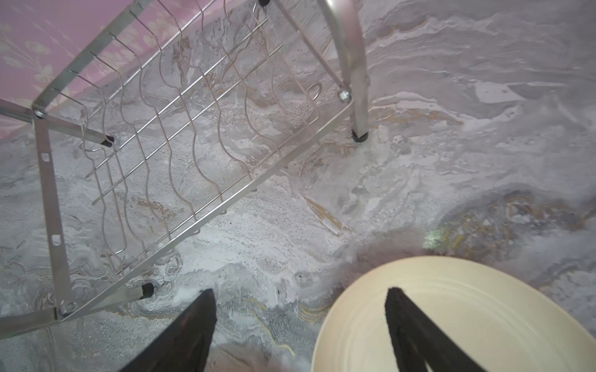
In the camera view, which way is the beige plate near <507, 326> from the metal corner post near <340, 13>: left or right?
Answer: right
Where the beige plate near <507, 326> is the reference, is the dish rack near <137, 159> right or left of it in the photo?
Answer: left
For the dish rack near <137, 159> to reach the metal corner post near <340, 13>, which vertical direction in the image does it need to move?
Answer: up
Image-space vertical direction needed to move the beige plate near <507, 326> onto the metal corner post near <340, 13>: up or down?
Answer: up
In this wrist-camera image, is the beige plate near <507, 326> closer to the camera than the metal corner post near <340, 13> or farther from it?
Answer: farther
